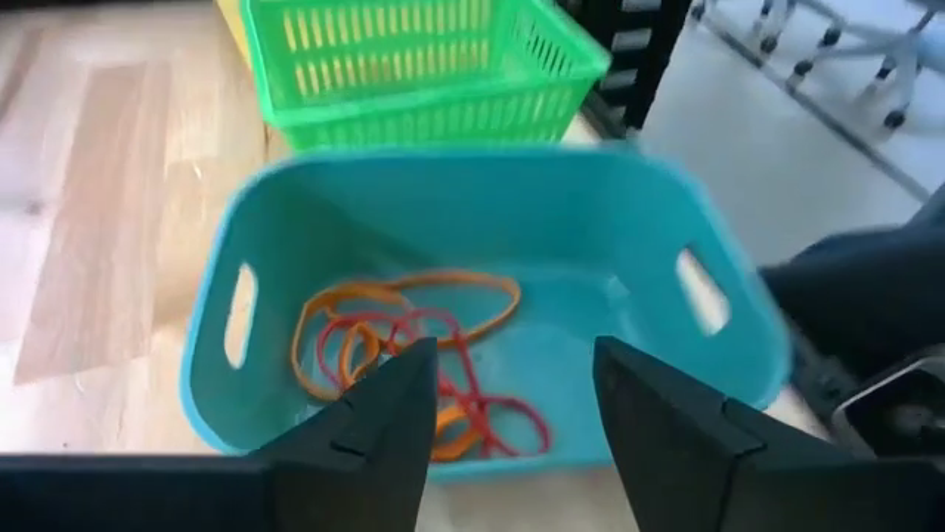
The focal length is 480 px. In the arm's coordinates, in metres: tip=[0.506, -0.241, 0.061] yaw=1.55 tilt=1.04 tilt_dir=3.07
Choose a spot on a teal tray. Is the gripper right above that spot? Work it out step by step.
Teal tray: pixel (579, 220)
Where the gripper would land: (492, 448)
Offset right in the picture: about 0.031 m
Offset up in the picture: about 0.077 m
Picture right, in the arm's axes = (cos(yaw), sin(yaw)) = (cos(1.55), sin(1.55)) = (0.021, 1.000)
Picture up, in the arm's axes = (-sin(yaw), cos(yaw)) = (-1.000, 0.021)
Move = offset right * picture right + offset up * picture up = 0.031 * (0.021, 1.000) + 0.077 * (-1.000, 0.021) = (-0.076, 0.033) m
Target = tip + move = (0.506, -0.241) + (-0.076, 0.033) = (0.430, -0.208) m
Distance to move = sqrt((-0.076)^2 + 0.033^2) = 0.083 m
Lined up (within 0.02 m)? 0.083 >= 0.02, so no
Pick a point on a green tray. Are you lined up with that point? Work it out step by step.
Green tray: pixel (386, 73)
Where the gripper would land: (492, 448)
Offset right in the picture: about -0.060 m
Offset up in the picture: about 0.215 m
Picture right, in the arm's axes = (cos(yaw), sin(yaw)) = (cos(1.55), sin(1.55)) = (0.021, 1.000)
Picture up, in the arm's axes = (-sin(yaw), cos(yaw)) = (-1.000, 0.021)
Move = offset right * picture right + offset up * picture up = -0.060 * (0.021, 1.000) + 0.215 * (-1.000, 0.021) = (-0.216, -0.055) m
Target = tip + move = (0.506, -0.241) + (-0.216, -0.055) = (0.290, -0.296) m
Distance to move = sqrt((-0.216)^2 + (-0.055)^2) = 0.223 m
Lined up (within 0.02 m)? 0.223 >= 0.02, so no
